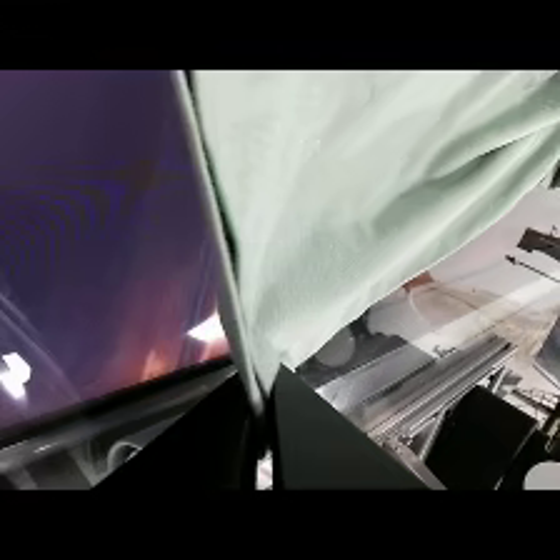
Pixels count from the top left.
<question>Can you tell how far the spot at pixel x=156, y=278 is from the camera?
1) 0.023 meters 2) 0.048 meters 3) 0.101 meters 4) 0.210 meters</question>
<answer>4)</answer>
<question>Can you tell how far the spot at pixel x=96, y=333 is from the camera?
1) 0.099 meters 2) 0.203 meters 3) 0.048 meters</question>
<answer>2)</answer>
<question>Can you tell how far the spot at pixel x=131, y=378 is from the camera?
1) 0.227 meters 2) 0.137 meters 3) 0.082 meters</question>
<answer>1)</answer>
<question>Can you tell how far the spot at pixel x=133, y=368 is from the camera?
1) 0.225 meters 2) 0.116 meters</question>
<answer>1)</answer>
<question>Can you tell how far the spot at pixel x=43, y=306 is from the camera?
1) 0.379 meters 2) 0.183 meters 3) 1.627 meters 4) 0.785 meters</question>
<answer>2)</answer>
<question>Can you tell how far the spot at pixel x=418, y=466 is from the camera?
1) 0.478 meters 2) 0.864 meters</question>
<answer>1)</answer>
